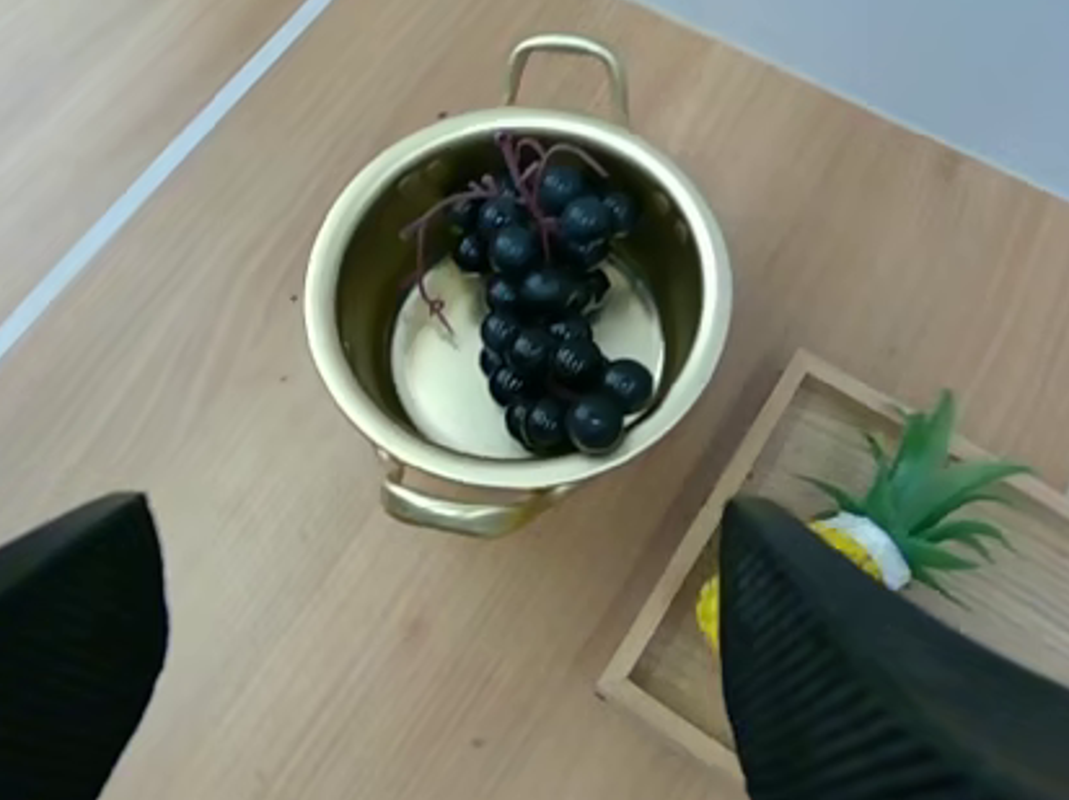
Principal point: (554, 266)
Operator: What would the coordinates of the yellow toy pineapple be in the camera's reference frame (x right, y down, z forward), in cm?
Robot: (11.9, 9.2, 35.3)
